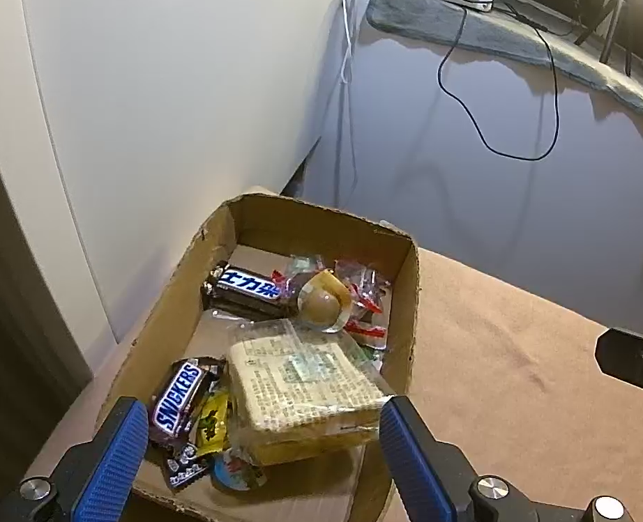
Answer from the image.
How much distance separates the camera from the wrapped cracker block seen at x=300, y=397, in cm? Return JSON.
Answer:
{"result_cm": 22.1}
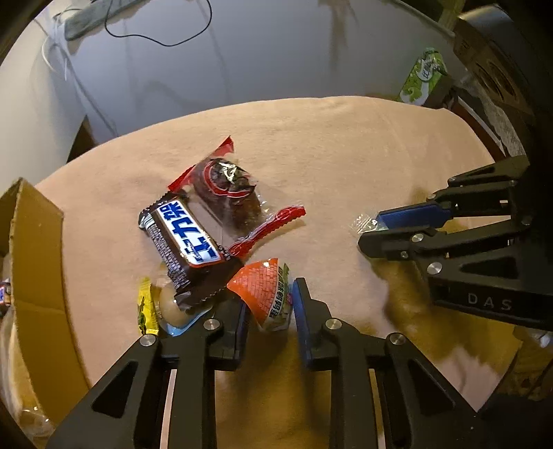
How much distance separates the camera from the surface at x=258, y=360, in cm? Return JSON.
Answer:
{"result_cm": 11.7}
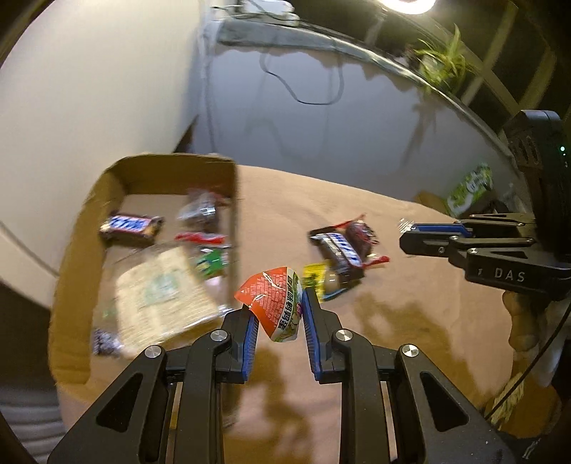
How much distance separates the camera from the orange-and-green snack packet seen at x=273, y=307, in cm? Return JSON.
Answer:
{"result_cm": 9.9}
